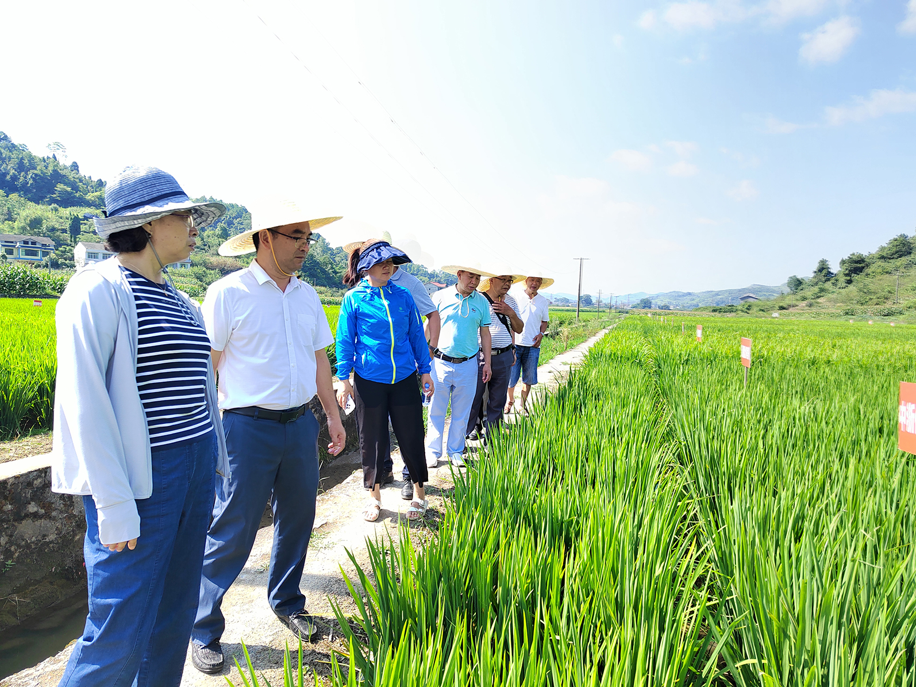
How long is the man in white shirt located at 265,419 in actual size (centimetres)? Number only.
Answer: 194.3
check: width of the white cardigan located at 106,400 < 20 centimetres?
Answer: No
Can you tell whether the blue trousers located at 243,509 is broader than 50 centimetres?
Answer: No
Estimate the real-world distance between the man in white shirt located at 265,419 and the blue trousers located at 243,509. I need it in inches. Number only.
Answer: 14.6
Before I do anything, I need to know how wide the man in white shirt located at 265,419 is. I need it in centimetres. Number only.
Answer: 48.7
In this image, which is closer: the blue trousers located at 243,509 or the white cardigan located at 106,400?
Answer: white cardigan
